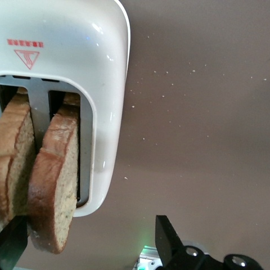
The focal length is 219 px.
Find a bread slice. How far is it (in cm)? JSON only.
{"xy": [56, 179], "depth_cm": 14.4}
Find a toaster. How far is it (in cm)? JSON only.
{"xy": [42, 73], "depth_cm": 15.4}
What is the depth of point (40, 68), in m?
0.152
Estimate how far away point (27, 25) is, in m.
0.136
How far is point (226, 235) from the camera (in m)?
0.516
